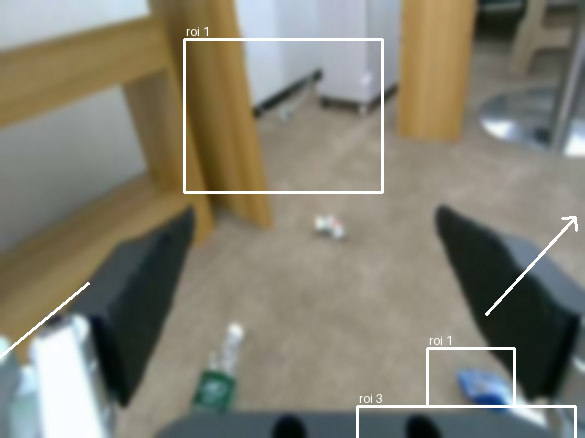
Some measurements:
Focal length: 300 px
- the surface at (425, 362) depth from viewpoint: 0.519 m
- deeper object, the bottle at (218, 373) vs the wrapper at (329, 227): The wrapper
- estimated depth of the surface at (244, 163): 0.811 m
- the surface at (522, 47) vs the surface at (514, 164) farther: The surface at (522, 47)
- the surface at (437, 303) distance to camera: 0.597 m
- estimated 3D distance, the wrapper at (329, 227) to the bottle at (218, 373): 0.408 m
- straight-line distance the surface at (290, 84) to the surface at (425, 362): 1.516 m
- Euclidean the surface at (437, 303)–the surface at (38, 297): 0.888 m
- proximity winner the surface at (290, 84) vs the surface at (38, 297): The surface at (38, 297)
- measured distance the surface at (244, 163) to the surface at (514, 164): 0.808 m
